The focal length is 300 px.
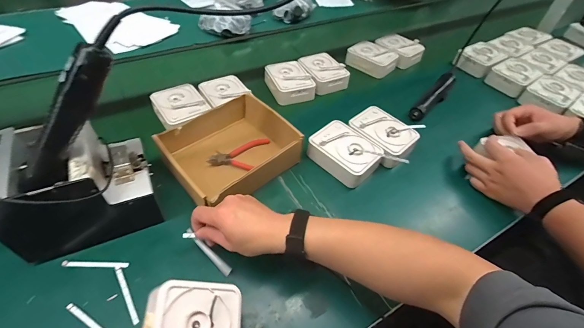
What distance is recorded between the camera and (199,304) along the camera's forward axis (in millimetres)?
332

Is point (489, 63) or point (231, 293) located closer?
point (231, 293)

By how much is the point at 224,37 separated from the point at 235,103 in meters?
0.405

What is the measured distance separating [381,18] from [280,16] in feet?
1.363

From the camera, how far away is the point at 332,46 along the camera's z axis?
46.25 inches

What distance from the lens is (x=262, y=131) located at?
0.633 m

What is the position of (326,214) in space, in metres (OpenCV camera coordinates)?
(0.061, 0.090, 0.528)

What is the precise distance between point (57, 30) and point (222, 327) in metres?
1.003

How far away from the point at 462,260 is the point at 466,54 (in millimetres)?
728

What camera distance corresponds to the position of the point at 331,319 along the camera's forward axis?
0.425m

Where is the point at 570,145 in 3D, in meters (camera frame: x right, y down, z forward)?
(0.591, -0.038, 0.635)

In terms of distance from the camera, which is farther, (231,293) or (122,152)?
(122,152)

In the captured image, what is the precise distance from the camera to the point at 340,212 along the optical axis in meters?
0.531

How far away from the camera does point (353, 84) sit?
38.48 inches

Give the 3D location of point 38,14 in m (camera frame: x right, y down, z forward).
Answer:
(-0.784, -0.464, 0.926)

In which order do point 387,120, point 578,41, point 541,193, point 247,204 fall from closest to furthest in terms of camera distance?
point 247,204, point 541,193, point 387,120, point 578,41

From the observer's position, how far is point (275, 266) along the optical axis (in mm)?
450

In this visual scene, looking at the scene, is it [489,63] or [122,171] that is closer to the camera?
[122,171]

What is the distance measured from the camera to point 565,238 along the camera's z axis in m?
0.474

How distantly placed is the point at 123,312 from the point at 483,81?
0.986 metres

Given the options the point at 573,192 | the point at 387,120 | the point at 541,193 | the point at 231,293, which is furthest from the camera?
the point at 573,192

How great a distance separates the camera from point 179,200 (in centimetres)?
52.5

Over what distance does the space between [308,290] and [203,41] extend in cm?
78.2
